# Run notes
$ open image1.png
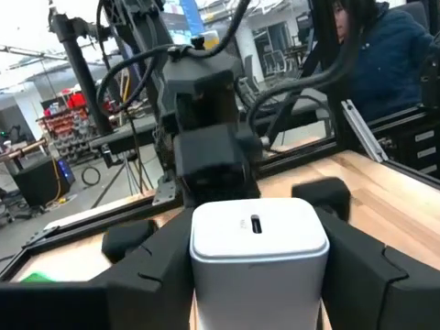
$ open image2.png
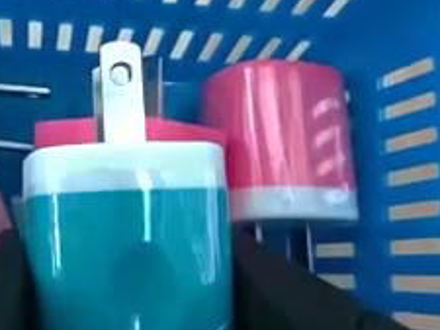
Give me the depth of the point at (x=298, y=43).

Approx. 14.7 cm.

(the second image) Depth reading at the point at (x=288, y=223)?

Approx. 14.3 cm.

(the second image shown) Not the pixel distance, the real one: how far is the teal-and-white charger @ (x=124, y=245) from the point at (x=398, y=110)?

Approx. 7.9 cm.

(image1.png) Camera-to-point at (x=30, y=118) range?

Approx. 482.4 cm.

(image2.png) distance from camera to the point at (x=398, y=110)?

Approx. 14.0 cm.

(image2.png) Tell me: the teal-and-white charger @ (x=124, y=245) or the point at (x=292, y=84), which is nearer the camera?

The teal-and-white charger @ (x=124, y=245).

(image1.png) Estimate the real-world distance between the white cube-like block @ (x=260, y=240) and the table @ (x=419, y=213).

Approx. 38.1 cm.

